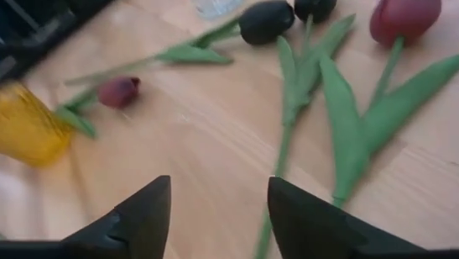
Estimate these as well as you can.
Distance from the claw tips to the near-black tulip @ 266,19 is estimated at 172 mm.
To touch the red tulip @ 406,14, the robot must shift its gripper 117 mm right, 69 mm up and 84 mm forward.
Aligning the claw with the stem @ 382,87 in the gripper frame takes 102 mm right and 28 mm up.
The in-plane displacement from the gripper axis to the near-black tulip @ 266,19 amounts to 48 mm right and 70 mm up.
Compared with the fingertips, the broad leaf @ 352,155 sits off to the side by 75 mm right.
